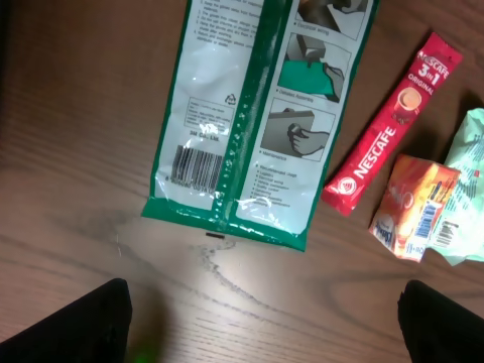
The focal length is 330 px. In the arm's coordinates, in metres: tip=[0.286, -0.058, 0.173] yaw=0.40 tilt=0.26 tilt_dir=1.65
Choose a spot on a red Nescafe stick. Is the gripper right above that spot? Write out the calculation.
Red Nescafe stick: at (438, 59)
Where the gripper would land: (244, 180)
Error right in the image ≈ 0.150 m
Error up in the image ≈ 0.094 m
Image right, in the arm's axes = (cos(yaw), sin(yaw)) = (cos(0.40), sin(0.40)) = (0.921, 0.389)
Image up, in the arm's axes = (-sin(yaw), cos(yaw)) = (-0.389, 0.921)
Move = error right × image right + error up × image up = 0.150 × (0.921, 0.389) + 0.094 × (-0.389, 0.921) = (0.102, 0.145) m
New position = tip + move = (0.286, -0.058) + (0.102, 0.145) = (0.388, 0.087) m
Distance to move = √(0.102² + 0.145²) = 0.177 m
Lined up (within 0.02 m)? 0.177 ≥ 0.02, so no
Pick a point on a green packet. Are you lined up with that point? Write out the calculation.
Green packet: at (270, 53)
Where the gripper would land: (244, 180)
Error right in the image ≈ 0.019 m
Error up in the image ≈ 0.094 m
Image right, in the arm's axes = (cos(yaw), sin(yaw)) = (cos(0.40), sin(0.40)) = (0.921, 0.389)
Image up, in the arm's axes = (-sin(yaw), cos(yaw)) = (-0.389, 0.921)
Move = error right × image right + error up × image up = 0.019 × (0.921, 0.389) + 0.094 × (-0.389, 0.921) = (-0.019, 0.094) m
New position = tip + move = (0.286, -0.058) + (-0.019, 0.094) = (0.267, 0.036) m
Distance to move = √((-0.019)² + 0.094²) = 0.096 m
Lined up (within 0.02 m)? 0.096 ≥ 0.02, so no
